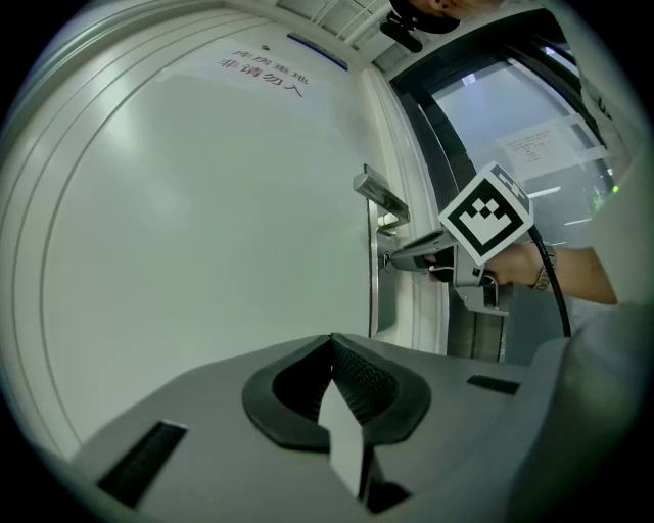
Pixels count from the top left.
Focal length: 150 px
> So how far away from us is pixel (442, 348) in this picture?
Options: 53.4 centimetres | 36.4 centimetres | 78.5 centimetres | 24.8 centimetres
36.4 centimetres
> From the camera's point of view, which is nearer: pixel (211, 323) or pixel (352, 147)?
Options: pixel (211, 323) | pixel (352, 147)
pixel (211, 323)
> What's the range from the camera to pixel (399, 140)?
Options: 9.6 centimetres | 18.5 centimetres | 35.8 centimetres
35.8 centimetres
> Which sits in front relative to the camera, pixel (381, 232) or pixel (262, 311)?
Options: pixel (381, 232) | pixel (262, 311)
pixel (262, 311)
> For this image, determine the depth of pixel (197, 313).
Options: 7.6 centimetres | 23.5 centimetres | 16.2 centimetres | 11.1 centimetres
11.1 centimetres
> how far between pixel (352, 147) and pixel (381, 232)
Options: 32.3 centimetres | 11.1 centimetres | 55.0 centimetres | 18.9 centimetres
18.9 centimetres
